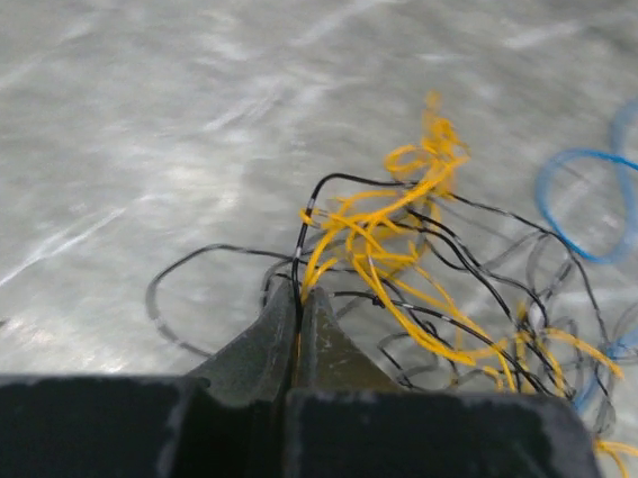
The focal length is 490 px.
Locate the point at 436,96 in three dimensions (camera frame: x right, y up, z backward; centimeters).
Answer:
(5.5, 6.7, -22.8)

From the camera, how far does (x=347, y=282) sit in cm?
22.2

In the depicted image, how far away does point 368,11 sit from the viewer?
222 mm

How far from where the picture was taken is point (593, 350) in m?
0.24

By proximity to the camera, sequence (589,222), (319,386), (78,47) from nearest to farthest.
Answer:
1. (319,386)
2. (78,47)
3. (589,222)

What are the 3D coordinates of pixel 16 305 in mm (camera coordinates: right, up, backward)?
(-125, -27, -200)

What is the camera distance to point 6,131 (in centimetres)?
19.9

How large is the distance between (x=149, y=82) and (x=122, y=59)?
0.01 metres

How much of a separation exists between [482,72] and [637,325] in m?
0.15

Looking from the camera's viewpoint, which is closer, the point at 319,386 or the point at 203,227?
the point at 319,386

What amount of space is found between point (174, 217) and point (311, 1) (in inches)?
4.50

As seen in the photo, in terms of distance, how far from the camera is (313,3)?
218 mm

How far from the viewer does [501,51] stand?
23.3 centimetres

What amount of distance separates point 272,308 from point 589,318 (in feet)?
0.64

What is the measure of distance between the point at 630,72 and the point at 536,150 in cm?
6.9

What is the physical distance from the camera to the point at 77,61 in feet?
0.67

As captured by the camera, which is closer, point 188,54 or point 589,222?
point 188,54

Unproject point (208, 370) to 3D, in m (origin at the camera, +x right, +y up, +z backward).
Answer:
(-0.019, -0.022, -0.083)

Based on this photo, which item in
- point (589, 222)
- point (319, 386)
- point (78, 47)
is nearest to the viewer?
point (319, 386)

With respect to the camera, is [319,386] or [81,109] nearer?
[319,386]

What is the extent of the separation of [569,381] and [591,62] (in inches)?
6.37

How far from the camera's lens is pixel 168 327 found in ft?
0.69

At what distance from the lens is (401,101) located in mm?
226
